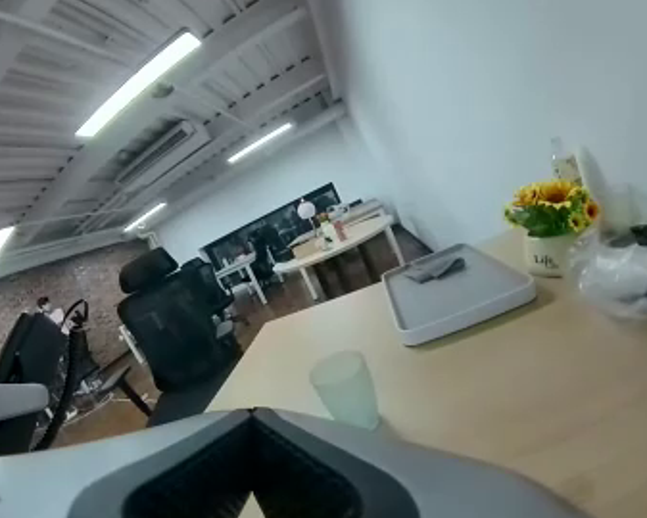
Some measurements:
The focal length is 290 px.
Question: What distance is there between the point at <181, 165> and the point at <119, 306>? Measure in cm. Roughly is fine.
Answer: 374 cm

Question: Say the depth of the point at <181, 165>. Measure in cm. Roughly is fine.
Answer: 433 cm

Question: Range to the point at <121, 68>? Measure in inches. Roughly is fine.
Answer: 78 in

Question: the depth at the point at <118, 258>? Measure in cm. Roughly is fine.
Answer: 470 cm

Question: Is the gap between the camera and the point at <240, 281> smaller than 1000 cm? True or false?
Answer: true

